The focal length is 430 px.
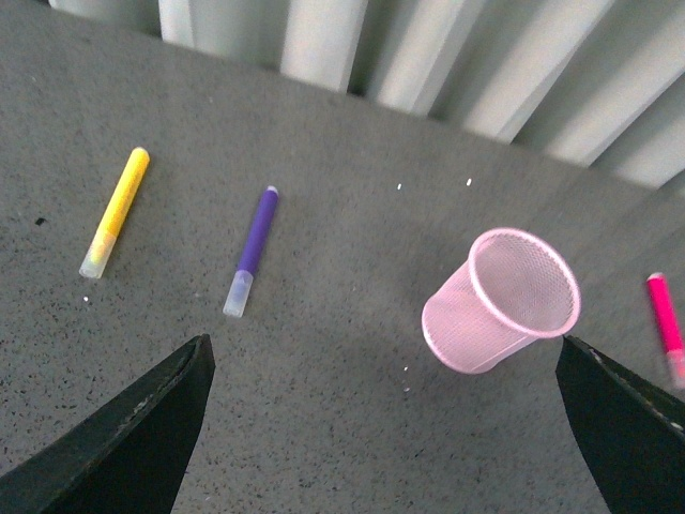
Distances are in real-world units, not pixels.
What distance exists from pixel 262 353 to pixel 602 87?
50.9 centimetres

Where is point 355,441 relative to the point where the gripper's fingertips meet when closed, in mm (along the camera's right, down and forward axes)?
(1, 108, 206)

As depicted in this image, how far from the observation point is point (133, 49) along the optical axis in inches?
18.90

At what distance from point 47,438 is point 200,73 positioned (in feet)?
1.306

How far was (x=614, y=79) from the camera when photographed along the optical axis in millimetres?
502

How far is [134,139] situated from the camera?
0.408m

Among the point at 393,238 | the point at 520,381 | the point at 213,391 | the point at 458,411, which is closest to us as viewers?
the point at 213,391

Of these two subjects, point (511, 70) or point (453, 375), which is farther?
point (511, 70)

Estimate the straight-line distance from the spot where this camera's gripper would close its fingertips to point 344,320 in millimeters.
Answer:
259

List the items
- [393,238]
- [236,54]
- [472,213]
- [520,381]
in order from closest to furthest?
1. [520,381]
2. [393,238]
3. [472,213]
4. [236,54]

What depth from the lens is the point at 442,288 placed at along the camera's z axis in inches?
14.18

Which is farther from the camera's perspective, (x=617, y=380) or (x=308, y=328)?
(x=308, y=328)

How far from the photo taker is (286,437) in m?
0.297

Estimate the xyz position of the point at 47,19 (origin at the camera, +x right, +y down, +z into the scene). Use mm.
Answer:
(-327, -270, 471)

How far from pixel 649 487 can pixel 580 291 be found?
1.420ft

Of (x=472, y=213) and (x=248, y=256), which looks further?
(x=472, y=213)

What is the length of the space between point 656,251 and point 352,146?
40.7cm

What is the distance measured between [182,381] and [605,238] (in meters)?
0.568

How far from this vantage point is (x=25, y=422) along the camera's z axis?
0.261m

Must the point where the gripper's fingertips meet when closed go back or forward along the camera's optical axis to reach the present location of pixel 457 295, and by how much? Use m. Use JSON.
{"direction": "forward", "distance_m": 0.220}

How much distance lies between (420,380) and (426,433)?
0.041 metres

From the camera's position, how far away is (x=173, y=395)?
0.079m

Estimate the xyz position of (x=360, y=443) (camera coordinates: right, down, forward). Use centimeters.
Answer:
(1.3, 13.0, 30.8)

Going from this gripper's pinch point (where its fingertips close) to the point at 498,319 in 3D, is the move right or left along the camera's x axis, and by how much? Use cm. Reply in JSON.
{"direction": "right", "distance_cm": 9.6}

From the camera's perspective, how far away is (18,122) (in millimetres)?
385

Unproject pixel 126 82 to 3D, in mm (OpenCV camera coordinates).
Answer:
(-228, -191, 449)

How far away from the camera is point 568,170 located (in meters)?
0.584
